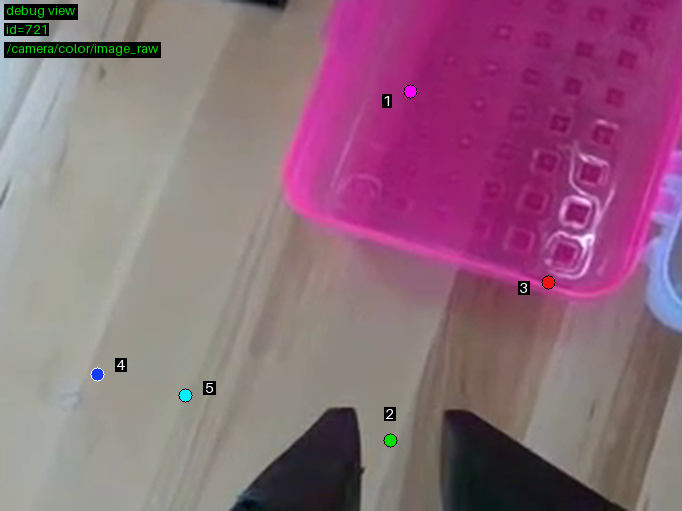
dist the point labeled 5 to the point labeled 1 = 6.2 inches
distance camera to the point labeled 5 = 11.7 inches
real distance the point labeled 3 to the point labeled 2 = 3.3 inches
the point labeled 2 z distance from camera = 10.8 inches
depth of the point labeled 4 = 12.1 inches
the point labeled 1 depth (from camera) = 12.4 inches
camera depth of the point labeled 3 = 10.9 inches
